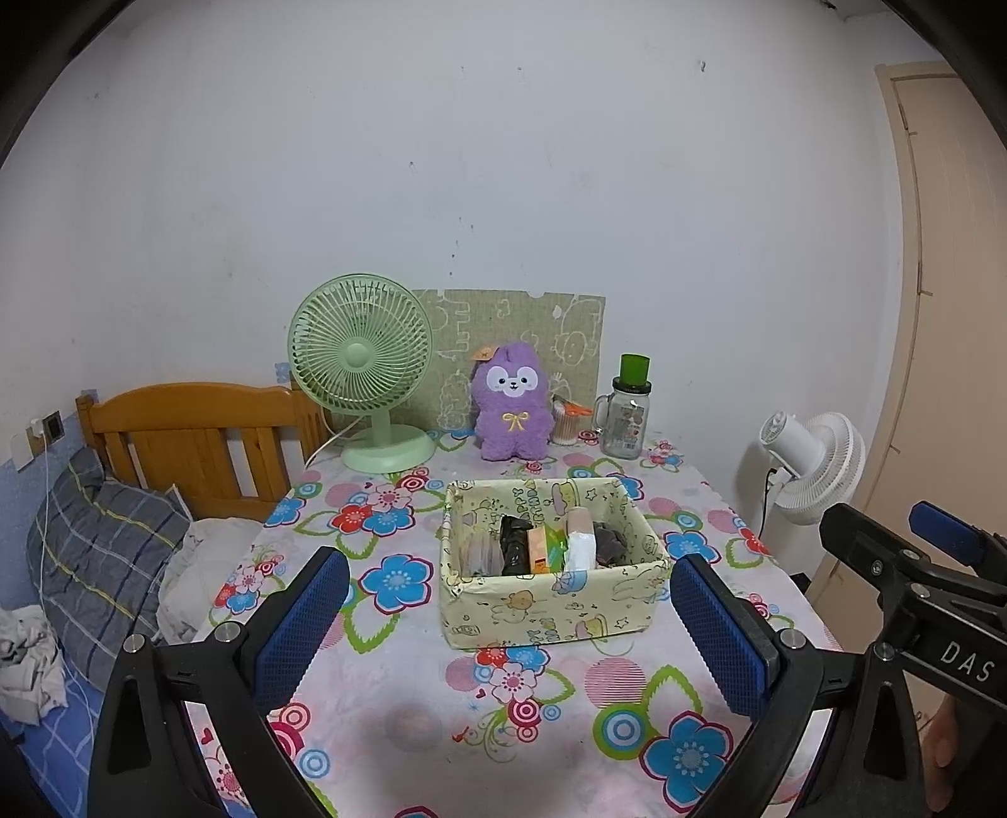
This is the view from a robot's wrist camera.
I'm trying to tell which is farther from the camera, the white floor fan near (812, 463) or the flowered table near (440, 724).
the white floor fan
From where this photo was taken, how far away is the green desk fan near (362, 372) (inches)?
approximately 20.0 inches
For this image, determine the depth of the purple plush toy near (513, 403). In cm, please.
approximately 66.5 centimetres
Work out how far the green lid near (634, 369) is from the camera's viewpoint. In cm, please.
approximately 63.9 centimetres
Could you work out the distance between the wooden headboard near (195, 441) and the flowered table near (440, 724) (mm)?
approximately 885 millimetres
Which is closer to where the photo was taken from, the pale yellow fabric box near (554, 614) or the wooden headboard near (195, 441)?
the pale yellow fabric box
